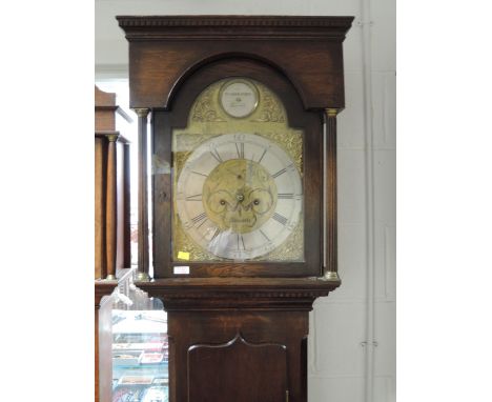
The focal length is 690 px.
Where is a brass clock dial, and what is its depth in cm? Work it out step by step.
Location: (239, 196)
Edge pixels: (225, 134), (252, 258)
Size in pixels = sqrt((252 - 225)**2 + (258 - 134)**2) = 127 px
True size ~ 30.0 cm
Depth = focal length * true size / size in pixels = 690 * 30.0 / 127 = 163.0 cm
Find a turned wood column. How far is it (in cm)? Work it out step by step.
Location: (143, 197)
Edge pixels: (141, 108), (143, 279)
Size in pixels = sqrt((143 - 141)**2 + (279 - 108)**2) = 171 px
True size ~ 39.7 cm
Depth = focal length * true size / size in pixels = 690 * 39.7 / 171 = 160.2 cm
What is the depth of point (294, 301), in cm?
163.9
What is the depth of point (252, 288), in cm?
160.5
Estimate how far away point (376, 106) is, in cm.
198.9
